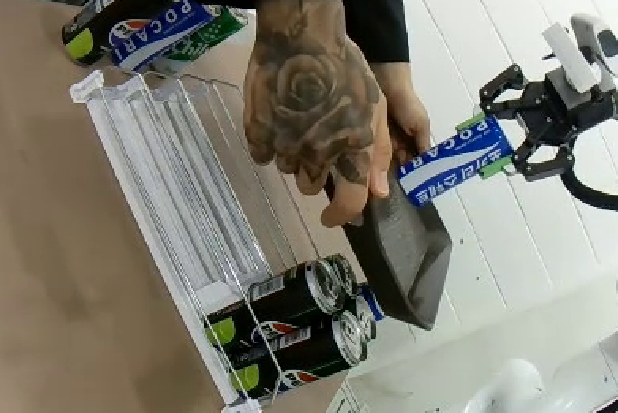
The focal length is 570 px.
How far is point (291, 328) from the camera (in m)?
0.541
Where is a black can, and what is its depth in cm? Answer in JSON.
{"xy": [291, 301], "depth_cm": 52.6}
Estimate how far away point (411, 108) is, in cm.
71.5
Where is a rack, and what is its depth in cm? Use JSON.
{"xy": [176, 147], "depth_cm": 64.5}
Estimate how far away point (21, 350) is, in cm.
36.1
